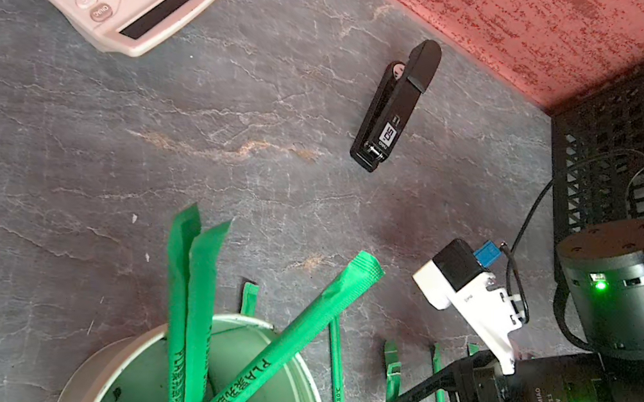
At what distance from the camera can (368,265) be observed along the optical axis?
16.3 centimetres

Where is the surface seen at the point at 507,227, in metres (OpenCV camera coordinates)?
(0.230, 0.031, 0.561)

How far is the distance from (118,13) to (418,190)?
0.337 meters

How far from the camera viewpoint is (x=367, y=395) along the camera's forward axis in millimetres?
383

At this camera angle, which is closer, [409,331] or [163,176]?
[163,176]

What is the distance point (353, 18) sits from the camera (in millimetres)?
514

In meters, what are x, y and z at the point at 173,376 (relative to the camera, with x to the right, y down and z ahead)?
(-0.063, 0.069, 0.178)

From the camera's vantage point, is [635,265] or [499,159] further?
[499,159]

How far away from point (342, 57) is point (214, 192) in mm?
222

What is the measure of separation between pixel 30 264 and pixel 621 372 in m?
0.372

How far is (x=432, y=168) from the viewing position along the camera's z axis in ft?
1.691

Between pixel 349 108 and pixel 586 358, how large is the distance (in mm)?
296

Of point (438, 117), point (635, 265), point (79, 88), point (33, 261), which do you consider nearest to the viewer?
point (635, 265)

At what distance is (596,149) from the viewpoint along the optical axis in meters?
0.612

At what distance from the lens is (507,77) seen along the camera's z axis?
27.07 inches

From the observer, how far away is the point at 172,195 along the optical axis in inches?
13.24

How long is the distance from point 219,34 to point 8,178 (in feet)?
0.709

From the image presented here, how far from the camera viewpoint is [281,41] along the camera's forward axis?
1.452 ft

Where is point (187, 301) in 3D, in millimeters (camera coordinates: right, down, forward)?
(-46, 32, 144)

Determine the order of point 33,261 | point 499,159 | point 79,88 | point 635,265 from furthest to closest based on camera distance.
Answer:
point 499,159, point 79,88, point 33,261, point 635,265

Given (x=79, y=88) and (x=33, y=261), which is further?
(x=79, y=88)

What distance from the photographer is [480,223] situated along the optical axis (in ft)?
1.751

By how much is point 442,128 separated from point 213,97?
11.64 inches
